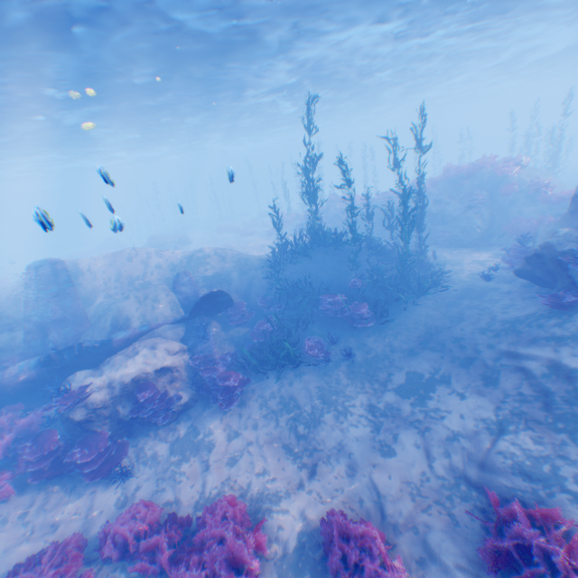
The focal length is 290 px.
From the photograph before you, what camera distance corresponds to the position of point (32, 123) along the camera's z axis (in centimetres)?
2220

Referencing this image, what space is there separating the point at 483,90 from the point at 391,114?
47.2 ft

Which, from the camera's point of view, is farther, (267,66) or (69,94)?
(267,66)

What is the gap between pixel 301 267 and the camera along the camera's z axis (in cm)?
1437

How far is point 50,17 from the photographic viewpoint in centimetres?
1073

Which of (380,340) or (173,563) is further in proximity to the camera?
(380,340)

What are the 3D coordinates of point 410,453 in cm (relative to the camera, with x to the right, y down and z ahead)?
(304, 413, 723)

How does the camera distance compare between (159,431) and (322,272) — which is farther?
(322,272)

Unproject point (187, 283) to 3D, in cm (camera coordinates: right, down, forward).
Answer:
(-484, -28, 1377)

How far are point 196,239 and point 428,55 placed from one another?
2989cm

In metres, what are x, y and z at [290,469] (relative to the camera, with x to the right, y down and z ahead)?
(0.04, 5.08, 8.16)

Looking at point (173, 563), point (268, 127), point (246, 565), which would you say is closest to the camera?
point (246, 565)

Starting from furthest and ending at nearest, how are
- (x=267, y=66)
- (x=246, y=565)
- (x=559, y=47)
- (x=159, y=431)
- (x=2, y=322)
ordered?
(x=559, y=47) > (x=267, y=66) > (x=2, y=322) > (x=159, y=431) > (x=246, y=565)

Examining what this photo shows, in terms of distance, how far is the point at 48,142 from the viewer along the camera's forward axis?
2872 centimetres

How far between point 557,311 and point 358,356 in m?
5.93

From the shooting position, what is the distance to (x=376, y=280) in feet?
42.2

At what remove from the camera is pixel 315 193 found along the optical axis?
46.2ft

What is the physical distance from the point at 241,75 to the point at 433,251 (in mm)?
17604

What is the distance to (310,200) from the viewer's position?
14125 mm

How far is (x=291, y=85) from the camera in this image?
24.6m

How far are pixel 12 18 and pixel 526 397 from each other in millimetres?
20253

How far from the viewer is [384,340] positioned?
429 inches

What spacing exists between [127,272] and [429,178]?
22582mm
